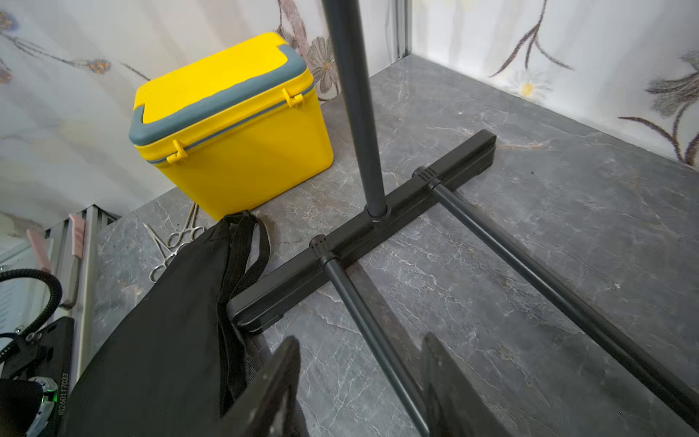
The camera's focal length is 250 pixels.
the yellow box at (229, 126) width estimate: 20.5 cm.
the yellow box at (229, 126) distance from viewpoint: 28.9 cm.
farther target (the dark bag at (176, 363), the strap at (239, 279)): The strap.
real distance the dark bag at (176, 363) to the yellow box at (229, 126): 24.5 cm.
